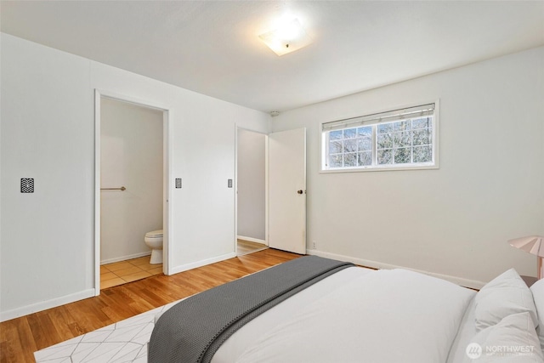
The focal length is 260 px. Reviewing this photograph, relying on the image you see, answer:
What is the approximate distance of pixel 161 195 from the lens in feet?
14.5

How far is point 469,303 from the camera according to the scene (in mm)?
1381

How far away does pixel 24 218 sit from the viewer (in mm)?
2295

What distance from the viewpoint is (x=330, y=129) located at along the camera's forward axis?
4.02 meters

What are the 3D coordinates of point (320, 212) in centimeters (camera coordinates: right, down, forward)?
(77, 48, 408)

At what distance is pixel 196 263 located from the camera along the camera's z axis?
11.8ft

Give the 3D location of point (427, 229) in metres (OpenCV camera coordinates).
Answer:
(1.86, 0.57, 3.10)

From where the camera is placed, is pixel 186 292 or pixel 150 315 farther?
pixel 186 292

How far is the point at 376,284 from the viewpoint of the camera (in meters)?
1.45

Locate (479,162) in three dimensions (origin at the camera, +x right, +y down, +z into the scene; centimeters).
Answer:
(222, -20, 278)

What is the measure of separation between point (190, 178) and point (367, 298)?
9.38 ft

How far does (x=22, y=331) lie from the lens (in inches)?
80.2

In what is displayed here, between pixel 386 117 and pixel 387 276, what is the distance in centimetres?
250

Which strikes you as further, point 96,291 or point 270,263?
point 270,263

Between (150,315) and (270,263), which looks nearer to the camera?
(150,315)

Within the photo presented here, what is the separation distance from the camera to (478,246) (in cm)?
279

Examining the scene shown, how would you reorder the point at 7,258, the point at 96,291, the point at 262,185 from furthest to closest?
the point at 262,185 → the point at 96,291 → the point at 7,258

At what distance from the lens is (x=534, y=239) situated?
1841 mm

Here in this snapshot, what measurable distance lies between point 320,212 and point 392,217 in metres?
1.06

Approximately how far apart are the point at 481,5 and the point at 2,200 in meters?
4.05

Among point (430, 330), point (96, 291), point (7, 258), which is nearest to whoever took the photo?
point (430, 330)

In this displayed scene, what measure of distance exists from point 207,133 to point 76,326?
2585 millimetres

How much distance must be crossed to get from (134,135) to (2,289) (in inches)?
98.7
